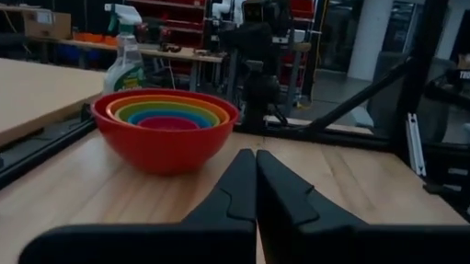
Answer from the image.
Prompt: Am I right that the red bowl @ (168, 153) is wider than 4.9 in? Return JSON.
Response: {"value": true}

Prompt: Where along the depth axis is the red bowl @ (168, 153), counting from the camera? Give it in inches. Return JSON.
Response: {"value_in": 18.2}

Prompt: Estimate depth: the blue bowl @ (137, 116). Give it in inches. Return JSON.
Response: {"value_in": 23.5}

